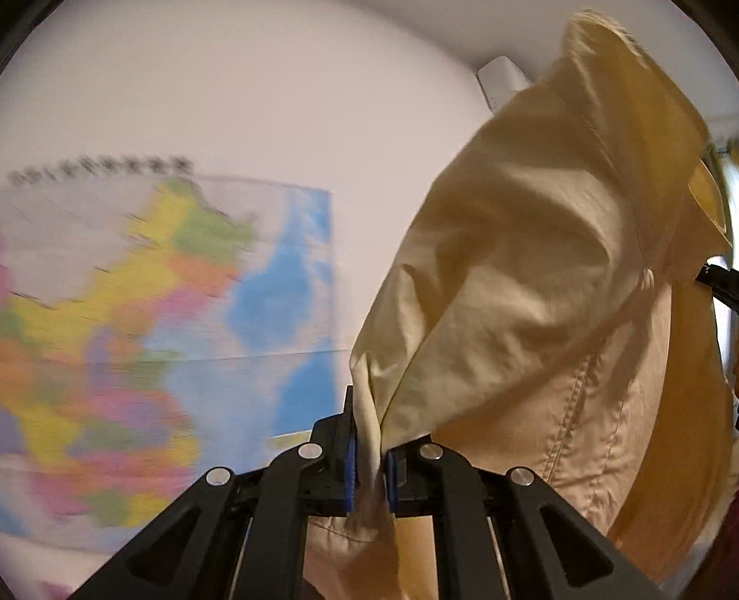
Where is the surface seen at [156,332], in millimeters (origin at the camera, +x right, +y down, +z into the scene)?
(-246, 34, 273)

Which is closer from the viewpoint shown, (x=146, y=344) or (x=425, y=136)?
(x=146, y=344)

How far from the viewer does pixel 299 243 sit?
37.0cm

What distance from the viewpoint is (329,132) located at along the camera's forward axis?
42.6 cm

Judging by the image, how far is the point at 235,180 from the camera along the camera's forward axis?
0.332 metres

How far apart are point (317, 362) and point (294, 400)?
0.056 meters

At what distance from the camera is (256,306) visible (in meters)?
0.326

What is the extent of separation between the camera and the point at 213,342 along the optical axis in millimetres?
296

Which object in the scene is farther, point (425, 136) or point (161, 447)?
point (425, 136)

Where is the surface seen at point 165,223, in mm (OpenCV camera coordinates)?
(-237, -94, 277)

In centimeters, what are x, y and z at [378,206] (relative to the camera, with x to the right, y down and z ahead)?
(1.4, -14.9, 45.4)

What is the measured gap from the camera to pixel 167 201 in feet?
0.919

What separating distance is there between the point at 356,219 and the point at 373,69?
1.378 feet

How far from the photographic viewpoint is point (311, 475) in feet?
0.219

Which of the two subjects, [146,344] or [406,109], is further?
[406,109]

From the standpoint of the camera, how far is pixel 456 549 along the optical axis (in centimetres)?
3.8

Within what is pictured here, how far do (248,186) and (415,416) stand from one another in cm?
36.1

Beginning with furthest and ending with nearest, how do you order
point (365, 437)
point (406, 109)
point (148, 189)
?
point (406, 109) > point (148, 189) > point (365, 437)

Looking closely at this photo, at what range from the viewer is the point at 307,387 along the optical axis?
0.345 meters

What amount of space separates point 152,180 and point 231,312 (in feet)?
0.663

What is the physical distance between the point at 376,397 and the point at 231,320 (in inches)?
10.52

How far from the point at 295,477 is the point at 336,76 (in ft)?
2.071

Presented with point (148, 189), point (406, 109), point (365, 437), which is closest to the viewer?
point (365, 437)
